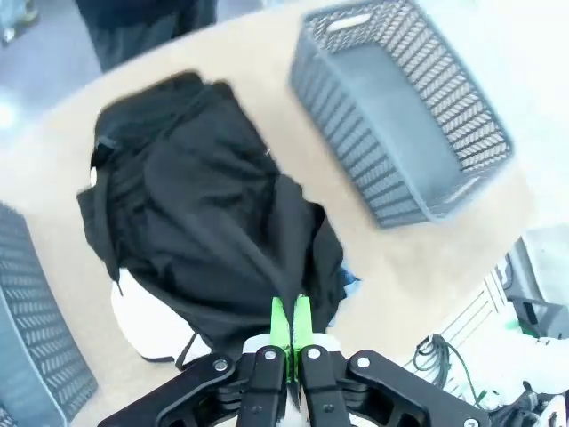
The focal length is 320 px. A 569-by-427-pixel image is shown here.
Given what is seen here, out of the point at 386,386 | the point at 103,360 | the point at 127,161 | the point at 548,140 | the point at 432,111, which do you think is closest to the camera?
the point at 386,386

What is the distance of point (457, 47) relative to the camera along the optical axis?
1.425 meters

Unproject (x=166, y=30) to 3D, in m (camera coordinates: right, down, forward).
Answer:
(-0.248, -0.392, 0.575)

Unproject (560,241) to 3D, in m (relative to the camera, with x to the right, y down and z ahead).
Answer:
(1.507, 0.145, 1.270)

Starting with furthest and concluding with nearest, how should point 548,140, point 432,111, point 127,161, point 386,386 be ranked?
point 548,140 > point 432,111 > point 127,161 > point 386,386

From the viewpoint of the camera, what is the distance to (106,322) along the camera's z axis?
359 millimetres

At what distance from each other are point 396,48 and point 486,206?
32.2 centimetres

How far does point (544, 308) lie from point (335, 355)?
5.967 feet

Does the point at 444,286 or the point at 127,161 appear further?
the point at 444,286

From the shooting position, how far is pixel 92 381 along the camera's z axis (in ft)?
1.079

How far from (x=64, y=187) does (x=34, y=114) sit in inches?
50.87

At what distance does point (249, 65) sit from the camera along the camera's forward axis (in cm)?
45.4

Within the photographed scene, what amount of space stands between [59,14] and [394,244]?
2057 mm

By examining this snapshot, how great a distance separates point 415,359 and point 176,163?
22.37 inches

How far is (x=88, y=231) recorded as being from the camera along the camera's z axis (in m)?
0.270

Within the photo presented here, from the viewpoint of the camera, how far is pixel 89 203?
271 millimetres

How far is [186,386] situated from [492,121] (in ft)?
1.635

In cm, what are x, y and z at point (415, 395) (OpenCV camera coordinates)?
(3.7, 5.0, 7.4)

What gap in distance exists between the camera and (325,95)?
0.386 meters

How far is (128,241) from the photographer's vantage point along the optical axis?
0.924 feet

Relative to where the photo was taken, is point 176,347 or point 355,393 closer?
point 355,393

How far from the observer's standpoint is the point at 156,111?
285 millimetres

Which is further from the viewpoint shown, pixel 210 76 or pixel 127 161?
pixel 210 76
